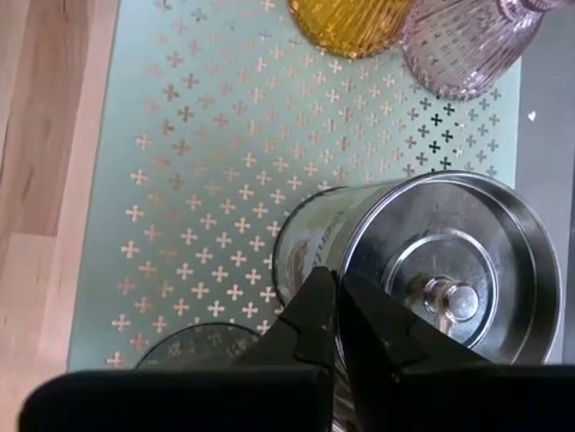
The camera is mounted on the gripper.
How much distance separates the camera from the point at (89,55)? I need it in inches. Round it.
Depth: 12 inches.
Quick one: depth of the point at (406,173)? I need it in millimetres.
It's 215 millimetres away.
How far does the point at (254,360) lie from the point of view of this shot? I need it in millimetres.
About 60 millimetres.
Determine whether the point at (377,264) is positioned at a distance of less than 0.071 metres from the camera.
No.
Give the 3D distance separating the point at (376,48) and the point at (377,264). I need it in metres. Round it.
The distance is about 0.14 metres.
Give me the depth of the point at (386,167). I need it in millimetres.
Roughly 212 millimetres.
